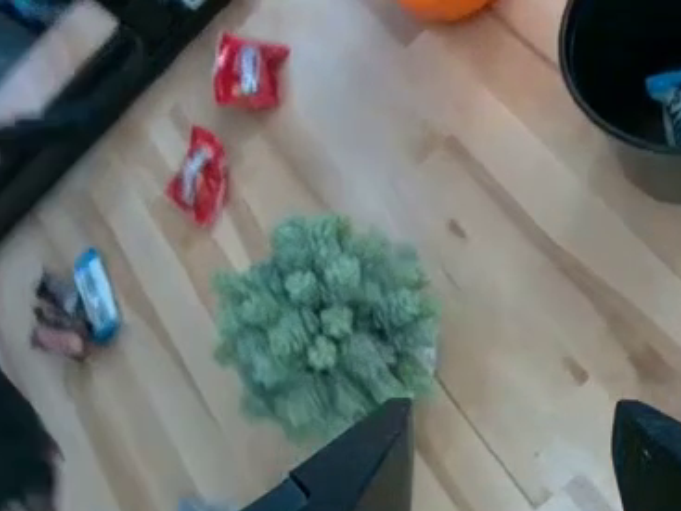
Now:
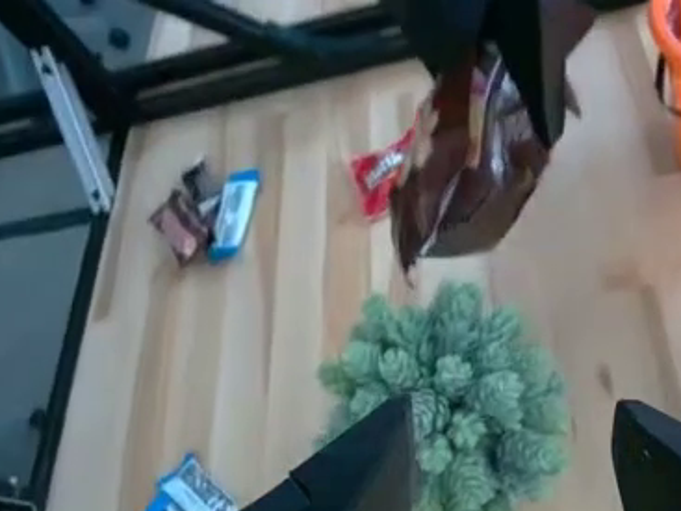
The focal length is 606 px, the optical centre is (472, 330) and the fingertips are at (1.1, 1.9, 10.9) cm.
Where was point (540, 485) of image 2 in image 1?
[425, 329]
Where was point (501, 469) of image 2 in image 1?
[389, 336]
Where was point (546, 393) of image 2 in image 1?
[381, 258]
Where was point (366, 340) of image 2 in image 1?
[225, 306]
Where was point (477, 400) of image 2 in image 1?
[331, 294]
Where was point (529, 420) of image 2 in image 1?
[386, 286]
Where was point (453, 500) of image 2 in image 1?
[363, 379]
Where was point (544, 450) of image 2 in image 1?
[403, 299]
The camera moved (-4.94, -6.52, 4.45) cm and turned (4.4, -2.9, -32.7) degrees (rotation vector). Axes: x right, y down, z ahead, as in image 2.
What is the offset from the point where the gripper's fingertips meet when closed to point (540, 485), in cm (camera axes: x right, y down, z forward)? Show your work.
Same point in image 1: (425, 329)
Lens distortion: small
With the camera's turn undone = (425, 329) rotated by (-4.4, 2.9, 32.7) degrees = (449, 356)
Disparity in y = 356 − 485 = -129 px
Pixels from centre = 356 − 330 = 26 px
Depth = (focal length × move down − pixels from centre × move ahead) ÷ disparity = (606 × (-6.52) − 26 × 4.45) ÷ (-129) = (-3951.12 − 115.7) ÷ (-129) = -4066.82 ÷ (-129) = 31.5 cm
Right of the camera = (x − centre x) × depth ÷ focal length = (540 − 472) × 31.5 ÷ 606 = 3.5 cm
Down from the camera = (y − centre y) × depth ÷ focal length = (485 − 330) × 31.5 ÷ 606 = 8.1 cm
From the fingertips = (right, down, depth) − fingertips = (3.5, 8.1, 31.5) − (1.1, 1.9, 10.9) = (2.4, 6.2, 20.6) cm
Between the fingers? no
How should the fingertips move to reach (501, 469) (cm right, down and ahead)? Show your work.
Same point in image 1: (389, 336)
Lens distortion: small
With the camera's turn undone = (389, 336) rotated by (-4.4, 2.9, 32.7) degrees = (415, 343)
Disparity in y = 343 − 469 = -126 px
Pixels from centre = 343 − 330 = 13 px
Depth = (focal length × move down − pixels from centre × move ahead) ÷ disparity = (606 × (-6.52) − 13 × 4.45) ÷ (-126) = (-3951.12 − 57.85) ÷ (-126) = -4008.97 ÷ (-126) = 31.8 cm
Right of the camera = (x − centre x) × depth ÷ focal length = (501 − 472) × 31.8 ÷ 606 = 1.5 cm
Down from the camera = (y − centre y) × depth ÷ focal length = (469 − 330) × 31.8 ÷ 606 = 7.3 cm
From the fingertips = (right, down, depth) − fingertips = (1.5, 7.3, 31.8) − (1.1, 1.9, 10.9) = (0.4, 5.4, 20.9) cm
Between the fingers? no
